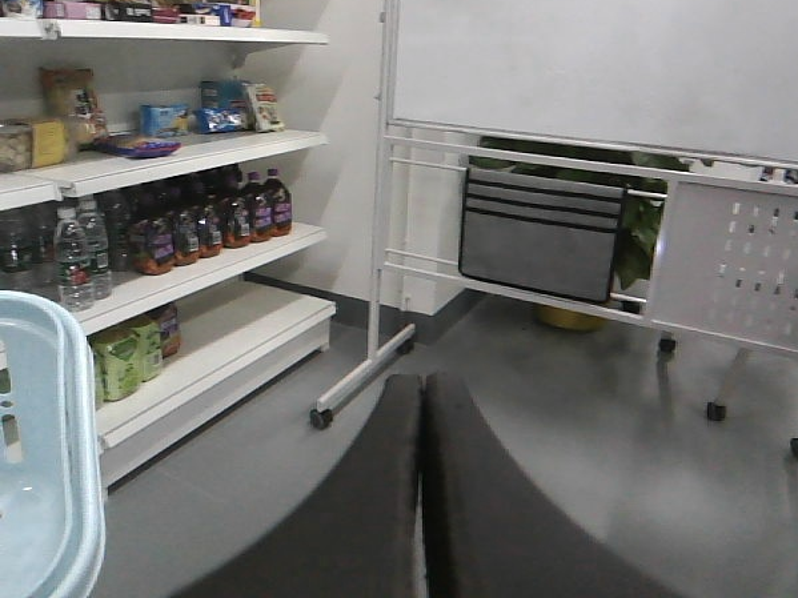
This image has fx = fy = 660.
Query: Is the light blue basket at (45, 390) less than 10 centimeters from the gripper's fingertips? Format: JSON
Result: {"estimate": false}
